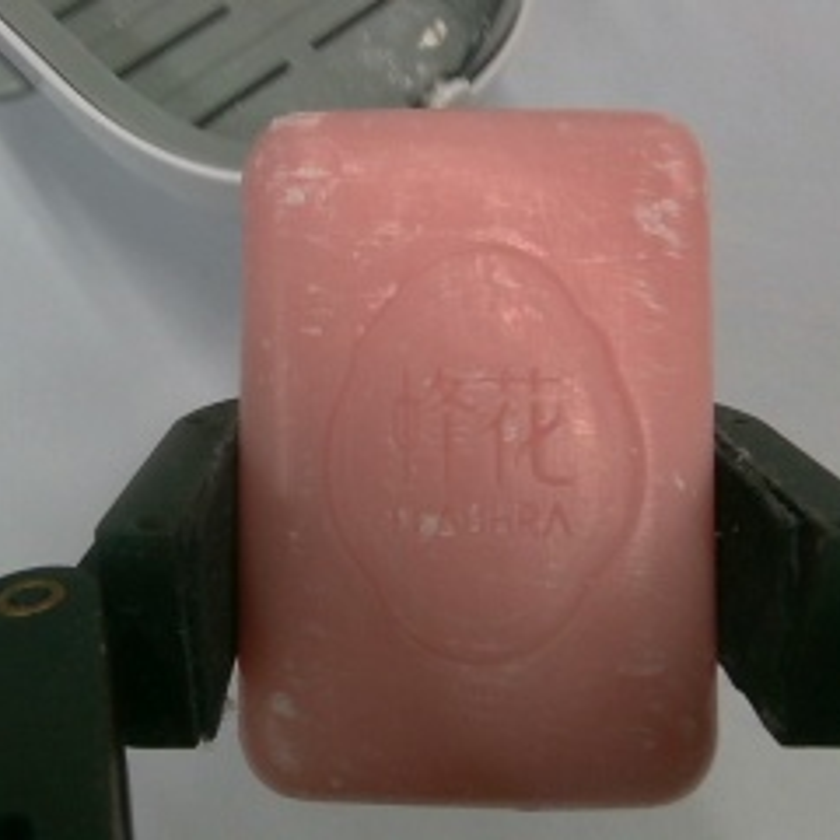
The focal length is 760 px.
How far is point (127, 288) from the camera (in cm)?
16.9
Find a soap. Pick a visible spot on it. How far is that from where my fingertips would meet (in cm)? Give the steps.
Where the fingertips would meet: at (461, 463), depth ≈ 11.2 cm
Soap: at (477, 645), depth ≈ 8.0 cm
Forward = object depth - fingertip depth = 8.0 - 11.2 = -3.2 cm
Right of the fingertips ≈ -0.1 cm
Down from the fingertips ≈ 1.7 cm
Total distance = √(forward² + right² + down²) = √((-3.2)² + (-0.1)² + 1.7²) = 3.6 cm
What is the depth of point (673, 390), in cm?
8.0
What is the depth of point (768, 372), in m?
0.157
